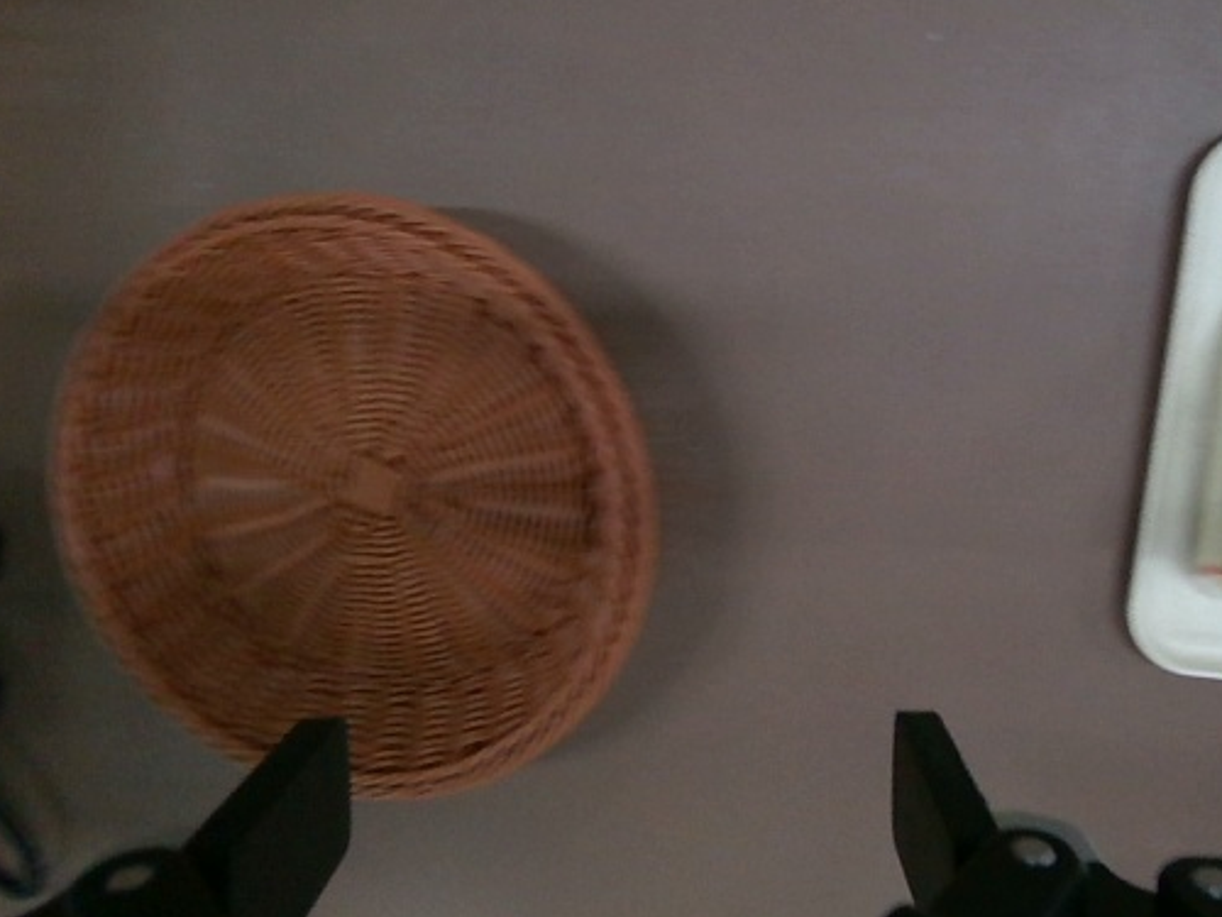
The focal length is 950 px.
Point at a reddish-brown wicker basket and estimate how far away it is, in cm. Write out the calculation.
Pixel: (345, 482)
Endpoints: (181, 235), (531, 760)
Span in the image = √((531 − 181)² + (760 − 235)²) = 631 px
Actual span ≈ 28.9 cm
Distance = focal length × actual span ÷ span in the image = 950 × 28.9 ÷ 631 = 43.5 cm
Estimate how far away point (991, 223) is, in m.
0.45
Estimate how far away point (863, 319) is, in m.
0.46
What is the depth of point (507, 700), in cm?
46.4
